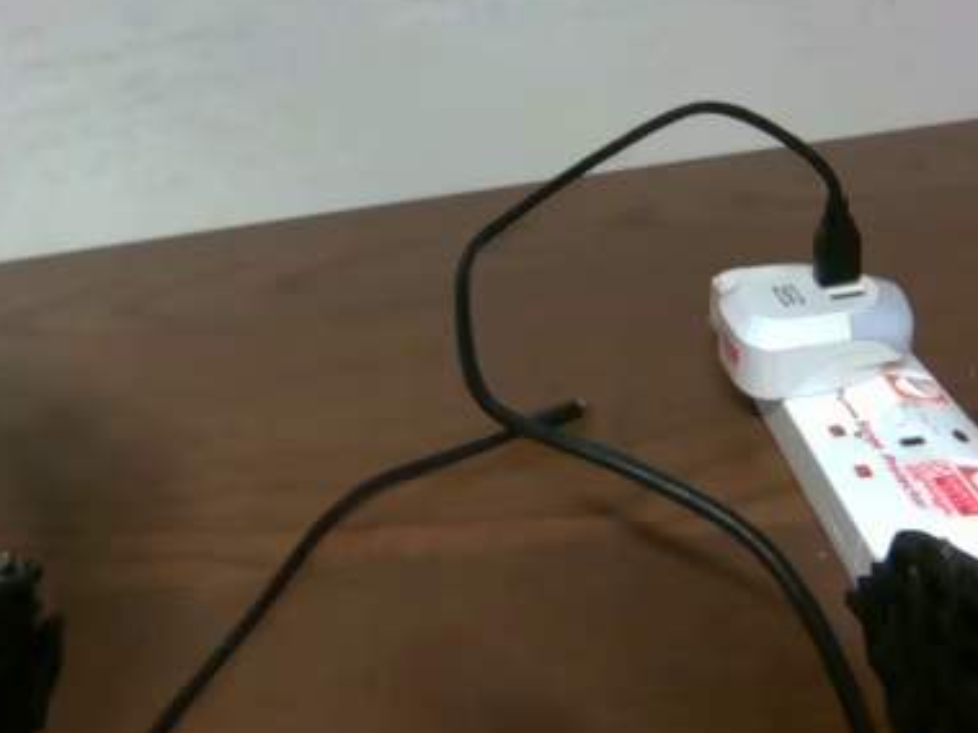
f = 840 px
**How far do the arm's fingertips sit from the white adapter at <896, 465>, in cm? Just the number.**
25.0

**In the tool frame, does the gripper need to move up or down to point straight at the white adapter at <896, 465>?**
down

